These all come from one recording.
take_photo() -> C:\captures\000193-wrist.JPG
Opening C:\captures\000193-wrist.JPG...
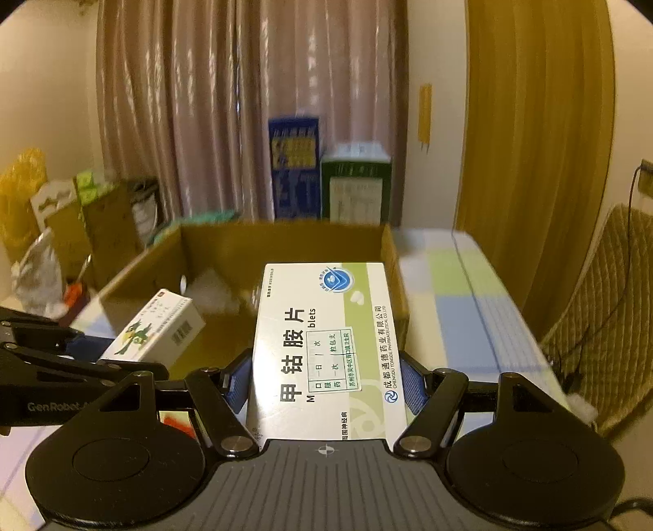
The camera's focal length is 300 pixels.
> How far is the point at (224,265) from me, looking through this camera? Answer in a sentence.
The distance between the lens and the point at (224,265) is 0.489 m.
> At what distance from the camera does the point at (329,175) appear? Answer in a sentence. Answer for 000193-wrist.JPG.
The camera sees the point at (329,175) at a depth of 0.521 m.
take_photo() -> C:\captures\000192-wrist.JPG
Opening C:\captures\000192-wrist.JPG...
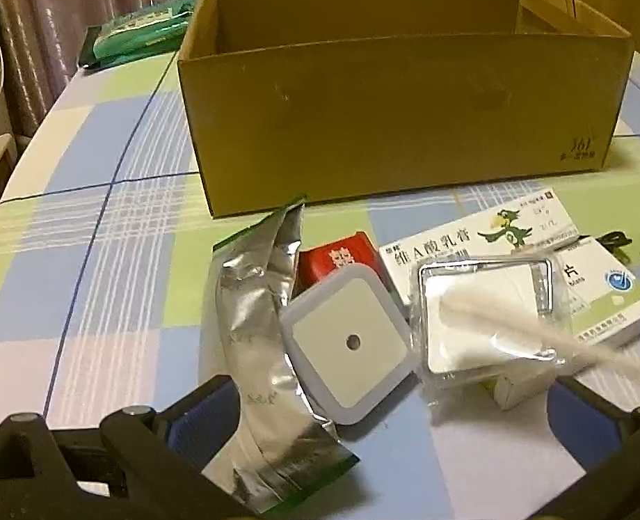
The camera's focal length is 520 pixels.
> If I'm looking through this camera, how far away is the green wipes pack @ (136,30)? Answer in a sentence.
Looking through the camera, the green wipes pack @ (136,30) is about 0.624 m away.
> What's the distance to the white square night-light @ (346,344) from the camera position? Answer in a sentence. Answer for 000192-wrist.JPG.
The z-distance from the camera to the white square night-light @ (346,344) is 0.248 m.
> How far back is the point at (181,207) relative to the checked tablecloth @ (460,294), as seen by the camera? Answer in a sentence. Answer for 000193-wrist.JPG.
The point at (181,207) is farther from the camera than the checked tablecloth @ (460,294) by 1.110 m.
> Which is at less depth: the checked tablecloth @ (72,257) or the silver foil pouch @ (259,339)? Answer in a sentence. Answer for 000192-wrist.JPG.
From the camera's viewpoint, the closer of the checked tablecloth @ (72,257) and the silver foil pouch @ (259,339) is the silver foil pouch.
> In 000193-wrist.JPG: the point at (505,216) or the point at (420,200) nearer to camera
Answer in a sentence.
Comparing the point at (505,216) with the point at (420,200), the nearer to the camera is the point at (505,216).
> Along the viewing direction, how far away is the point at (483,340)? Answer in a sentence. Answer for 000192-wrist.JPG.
The depth of the point at (483,340) is 0.233 m.
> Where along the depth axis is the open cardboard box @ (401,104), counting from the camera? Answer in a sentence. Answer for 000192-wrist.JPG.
The distance from the camera to the open cardboard box @ (401,104) comes out to 0.343 m.
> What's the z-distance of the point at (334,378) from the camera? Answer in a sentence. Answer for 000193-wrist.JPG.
Judging by eye, the point at (334,378) is 0.122 m from the camera.
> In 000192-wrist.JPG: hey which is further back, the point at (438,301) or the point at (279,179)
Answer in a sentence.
For the point at (438,301) versus the point at (279,179), the deeper object is the point at (279,179).
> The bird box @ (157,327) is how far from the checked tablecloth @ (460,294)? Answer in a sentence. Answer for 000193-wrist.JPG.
Going straight from the checked tablecloth @ (460,294) to the bird box @ (157,327) covers 0.479 m.
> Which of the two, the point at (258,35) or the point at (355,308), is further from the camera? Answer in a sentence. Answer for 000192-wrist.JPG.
Between the point at (355,308) and the point at (258,35), the one that lies farther from the camera is the point at (258,35).
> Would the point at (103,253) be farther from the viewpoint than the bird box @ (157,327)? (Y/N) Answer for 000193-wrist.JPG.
Y.
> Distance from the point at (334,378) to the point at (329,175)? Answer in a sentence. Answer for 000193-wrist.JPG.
The Euclidean distance from the point at (329,175) to the point at (334,378) measures 0.460 m.
